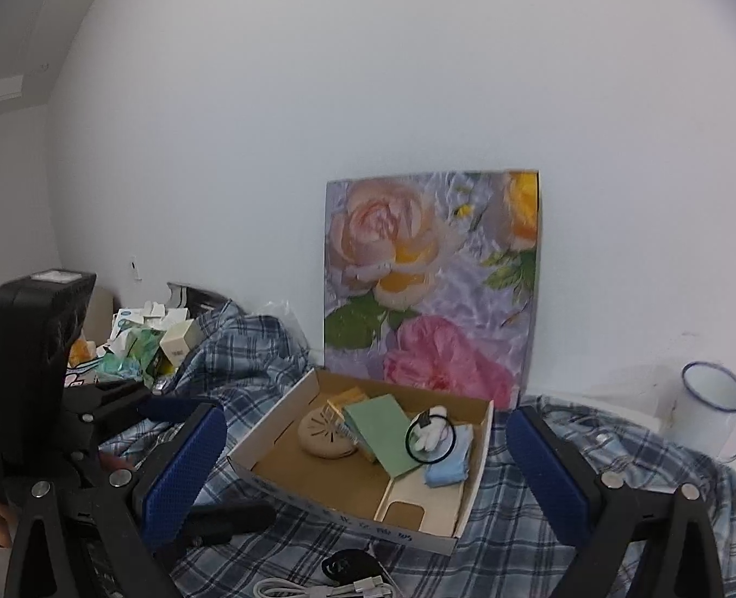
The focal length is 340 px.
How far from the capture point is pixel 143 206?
777mm

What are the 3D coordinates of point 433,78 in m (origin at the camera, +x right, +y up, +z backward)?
(0.084, 0.282, -0.354)

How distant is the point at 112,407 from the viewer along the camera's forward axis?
14.6 cm

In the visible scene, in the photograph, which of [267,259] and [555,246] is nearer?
[555,246]

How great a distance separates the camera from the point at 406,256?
16.19 inches

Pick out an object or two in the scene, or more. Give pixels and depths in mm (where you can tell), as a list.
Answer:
- coiled white cable (322, 597)
- blue checked cloth (528, 573): 175 mm
- green sheet (384, 431): 325 mm
- black ring (430, 429)
- white enamel mug (708, 415)
- light blue cloth (449, 469): 269 mm

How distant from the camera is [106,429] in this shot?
13.4cm

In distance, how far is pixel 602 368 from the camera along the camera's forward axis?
1.191 ft

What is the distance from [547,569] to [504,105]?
47.5 cm

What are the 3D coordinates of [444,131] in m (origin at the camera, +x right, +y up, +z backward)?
(0.096, 0.210, -0.372)

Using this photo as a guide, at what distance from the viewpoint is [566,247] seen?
0.348 meters

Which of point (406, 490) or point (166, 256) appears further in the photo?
point (166, 256)

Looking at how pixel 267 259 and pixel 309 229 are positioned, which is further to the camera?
pixel 267 259

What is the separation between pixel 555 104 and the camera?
29.5 cm

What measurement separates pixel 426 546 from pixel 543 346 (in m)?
0.296

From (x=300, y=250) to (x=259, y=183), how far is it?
0.482 ft

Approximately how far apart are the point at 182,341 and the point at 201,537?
0.465 metres

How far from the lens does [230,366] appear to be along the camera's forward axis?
0.471 metres
